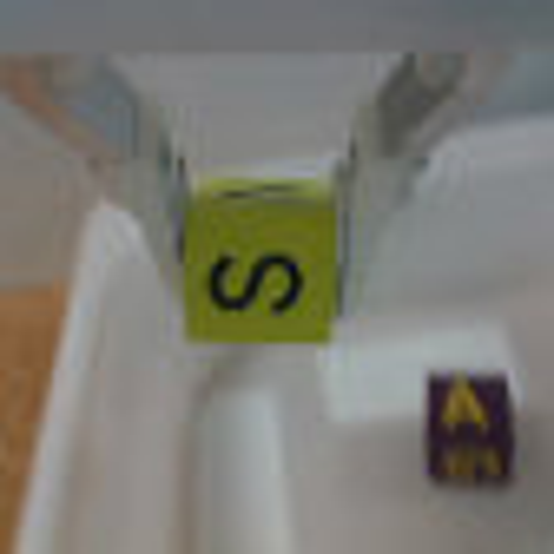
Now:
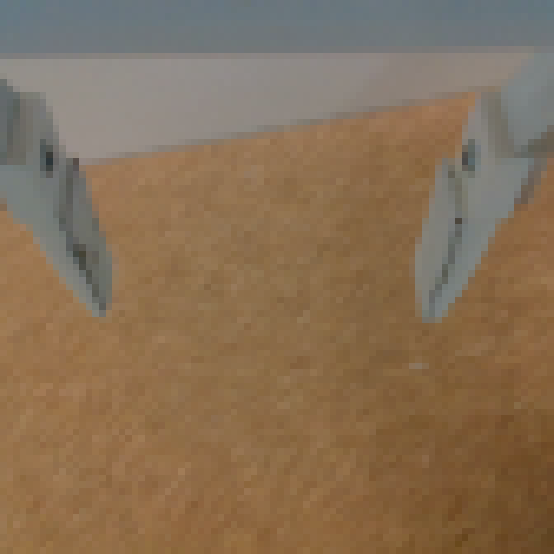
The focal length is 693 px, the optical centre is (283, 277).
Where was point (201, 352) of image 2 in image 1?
out of view
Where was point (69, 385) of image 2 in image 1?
out of view
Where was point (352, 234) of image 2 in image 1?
out of view
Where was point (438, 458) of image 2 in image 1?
out of view
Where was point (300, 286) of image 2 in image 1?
out of view
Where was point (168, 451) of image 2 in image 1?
out of view
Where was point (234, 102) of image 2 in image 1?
out of view
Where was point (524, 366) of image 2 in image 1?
out of view
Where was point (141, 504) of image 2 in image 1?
out of view
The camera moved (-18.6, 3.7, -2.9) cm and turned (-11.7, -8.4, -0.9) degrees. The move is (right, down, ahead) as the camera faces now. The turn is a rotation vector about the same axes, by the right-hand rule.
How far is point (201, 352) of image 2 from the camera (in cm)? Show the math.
Same point in image 1: out of view, so can't triangulate
Depth by eye ≈ 40.1 cm
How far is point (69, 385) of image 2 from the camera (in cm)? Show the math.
Same point in image 1: out of view, so can't triangulate
Depth by eye ≈ 41.1 cm
